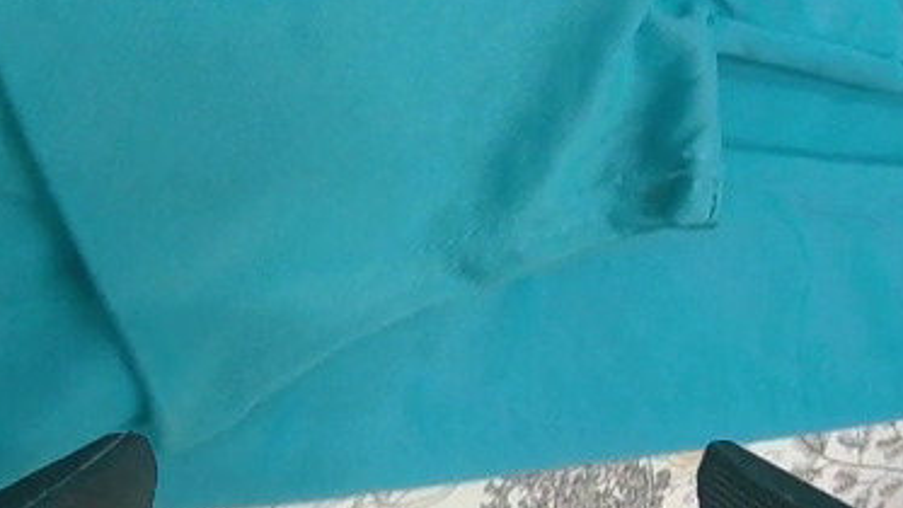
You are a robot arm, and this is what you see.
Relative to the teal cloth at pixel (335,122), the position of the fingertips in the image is lower.
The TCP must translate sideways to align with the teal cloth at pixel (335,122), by 1.8 cm left.
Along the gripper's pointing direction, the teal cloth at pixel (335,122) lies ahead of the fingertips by 7.6 cm.
